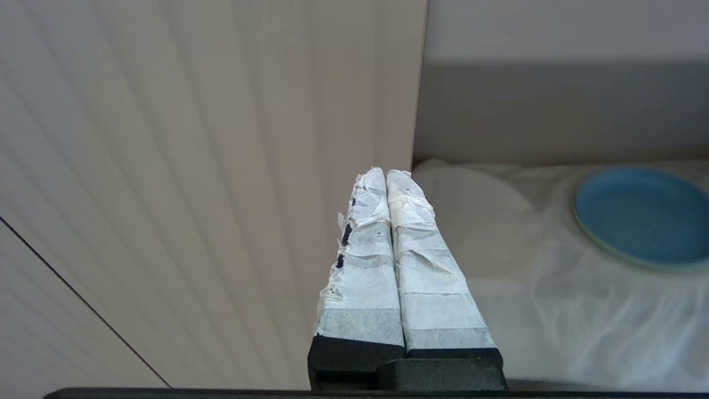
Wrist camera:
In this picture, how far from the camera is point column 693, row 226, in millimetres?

494 mm

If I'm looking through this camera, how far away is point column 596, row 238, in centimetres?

48.7 cm

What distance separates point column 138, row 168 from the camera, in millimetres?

272 mm

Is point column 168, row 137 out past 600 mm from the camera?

no

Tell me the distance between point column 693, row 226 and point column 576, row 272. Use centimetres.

18.8 cm

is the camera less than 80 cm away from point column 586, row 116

yes

